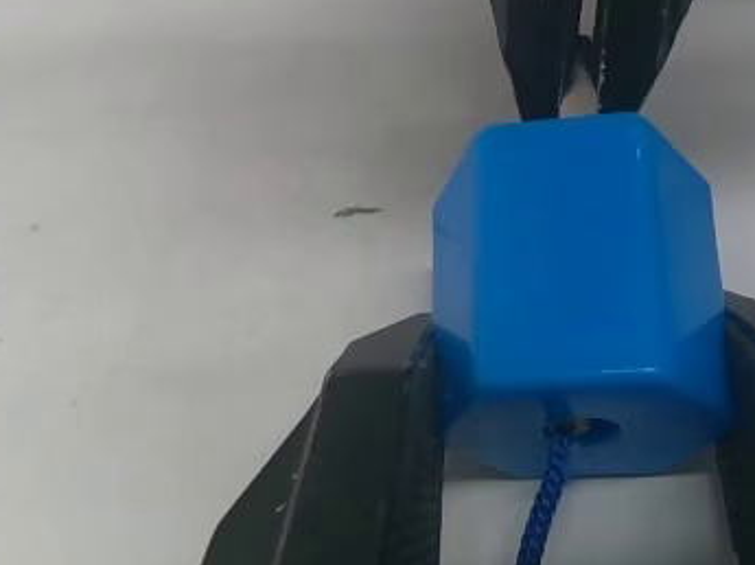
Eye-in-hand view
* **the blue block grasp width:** 3 cm
